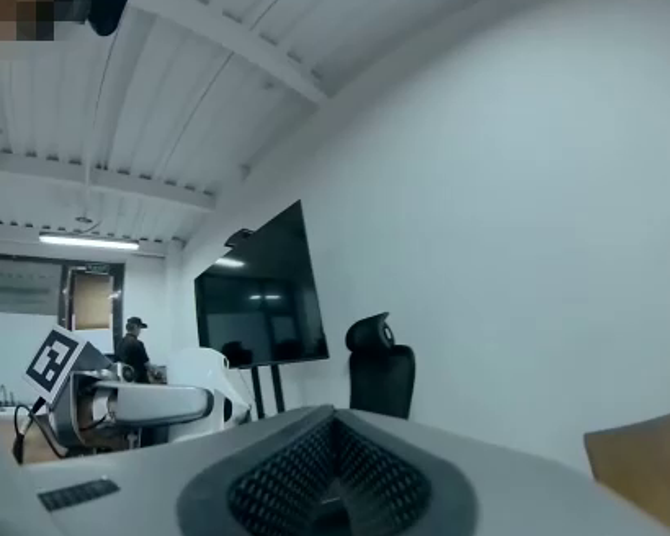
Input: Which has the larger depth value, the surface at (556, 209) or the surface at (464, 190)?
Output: the surface at (464, 190)
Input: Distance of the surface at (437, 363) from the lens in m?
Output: 0.99 meters
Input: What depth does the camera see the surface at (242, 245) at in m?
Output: 1.35 meters
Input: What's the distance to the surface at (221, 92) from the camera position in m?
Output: 1.53 meters
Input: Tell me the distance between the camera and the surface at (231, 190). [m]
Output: 2.53 meters
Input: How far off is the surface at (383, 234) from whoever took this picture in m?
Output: 1.25 meters
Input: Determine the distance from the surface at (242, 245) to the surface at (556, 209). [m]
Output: 1.49 meters
